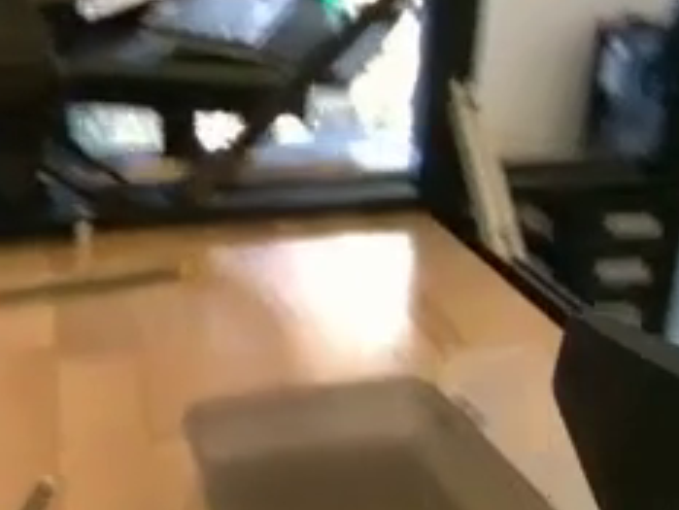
depth from camera for pixel x=138, y=377
(Unit: cm)
Answer:
55.9
depth from camera for pixel x=330, y=461
(Unit: cm)
Answer:
49.0
depth from camera for pixel x=132, y=295
(Unit: cm)
Answer:
66.0
depth from camera for pixel x=587, y=24
(Unit: cm)
Answer:
360.6
depth from camera for pixel x=80, y=234
(Unit: cm)
Answer:
73.7
depth from camera for pixel x=205, y=115
(Unit: cm)
Answer:
106.0
From this vantage point, how far off is pixel x=359, y=394? (Unit: cm)
Answer:
54.8
Tell me how far it is between pixel x=132, y=295 and pixel x=330, y=461. (Unit: cm)
Answer:
23.3
